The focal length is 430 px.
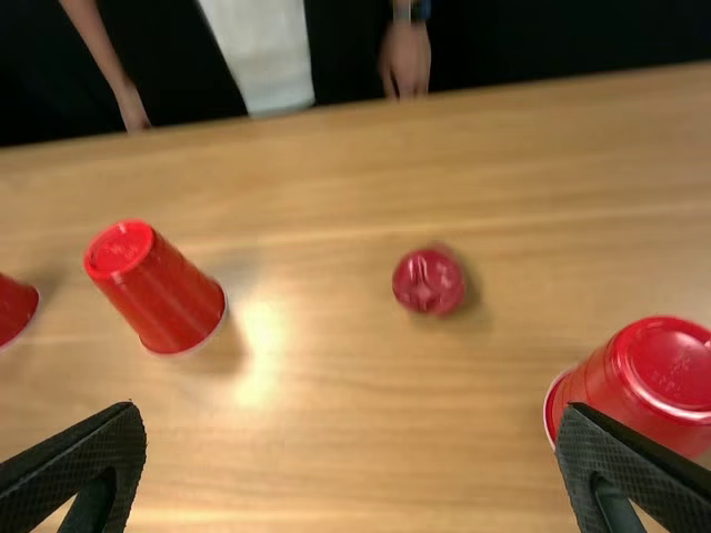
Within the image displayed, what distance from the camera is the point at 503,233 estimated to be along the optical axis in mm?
436

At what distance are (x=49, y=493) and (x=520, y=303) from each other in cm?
38.0

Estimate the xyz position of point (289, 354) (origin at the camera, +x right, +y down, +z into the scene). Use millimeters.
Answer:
(-55, 80, 400)

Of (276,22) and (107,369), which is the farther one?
(276,22)

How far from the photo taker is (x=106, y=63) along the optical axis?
625 mm

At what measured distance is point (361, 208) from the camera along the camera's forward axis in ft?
1.61

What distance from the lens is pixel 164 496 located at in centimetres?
34.6

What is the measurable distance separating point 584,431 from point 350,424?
0.29m

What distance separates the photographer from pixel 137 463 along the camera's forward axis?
0.09 m

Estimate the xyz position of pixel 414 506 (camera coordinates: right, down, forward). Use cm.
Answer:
(4.8, 17.4, 31.2)

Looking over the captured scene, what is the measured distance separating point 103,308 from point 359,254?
0.29 m

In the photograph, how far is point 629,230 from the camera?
413mm

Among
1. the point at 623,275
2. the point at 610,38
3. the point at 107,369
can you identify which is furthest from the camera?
the point at 610,38

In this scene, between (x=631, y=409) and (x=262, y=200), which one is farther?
(x=262, y=200)

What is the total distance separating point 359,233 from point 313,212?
0.07 metres

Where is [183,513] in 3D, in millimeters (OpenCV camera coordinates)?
(-129, 193, 336)

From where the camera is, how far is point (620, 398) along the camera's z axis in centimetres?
23.8

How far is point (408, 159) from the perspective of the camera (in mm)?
522

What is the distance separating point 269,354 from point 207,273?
0.430 ft

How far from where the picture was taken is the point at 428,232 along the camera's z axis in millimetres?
454

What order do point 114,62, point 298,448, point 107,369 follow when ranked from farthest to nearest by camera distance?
point 114,62, point 107,369, point 298,448

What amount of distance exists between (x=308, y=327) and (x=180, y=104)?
1.487ft
